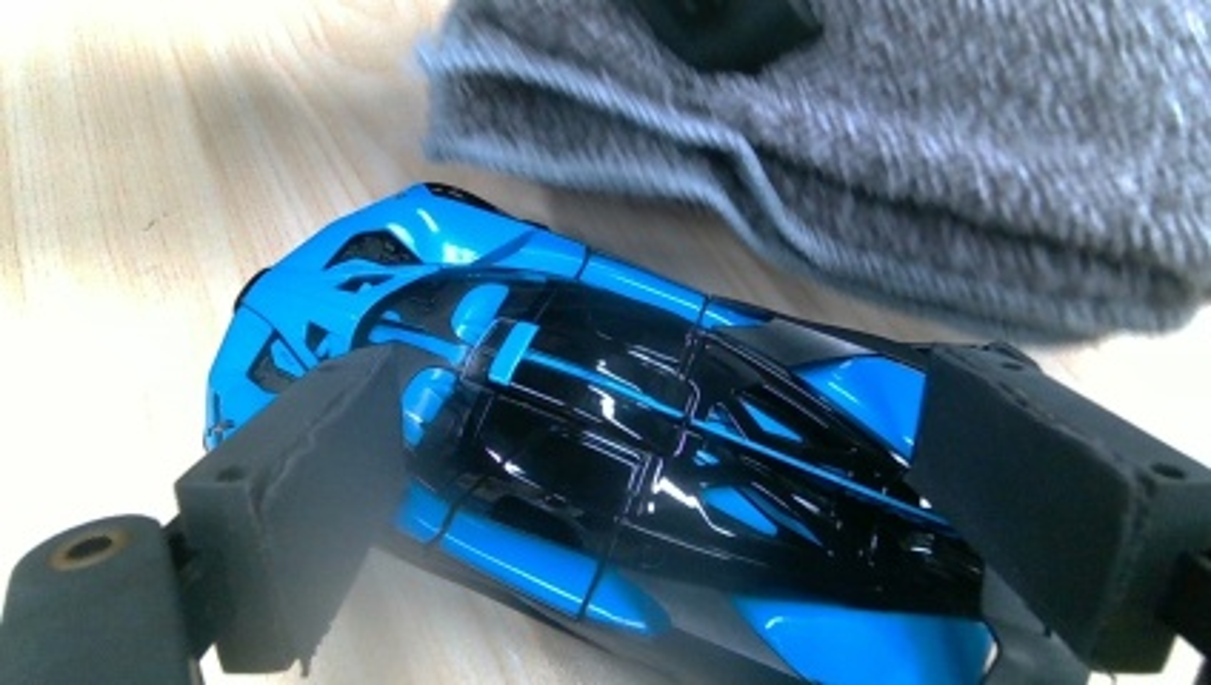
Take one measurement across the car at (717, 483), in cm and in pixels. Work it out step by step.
Real size: about 12.3 cm
Edge pixels: (233, 321), (981, 572)
Size in pixels = sqrt((981 - 233)^2 + (572 - 321)^2) = 789 px
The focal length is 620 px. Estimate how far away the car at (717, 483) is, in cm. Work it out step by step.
Distance = focal length * real size / size in pixels = 620 * 12.3 / 789 = 9.7 cm
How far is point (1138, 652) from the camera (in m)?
0.057
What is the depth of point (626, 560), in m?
0.093
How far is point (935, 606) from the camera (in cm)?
8.8
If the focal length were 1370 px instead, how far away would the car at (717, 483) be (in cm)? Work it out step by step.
Distance = focal length * real size / size in pixels = 1370 * 12.3 / 789 = 21.4 cm
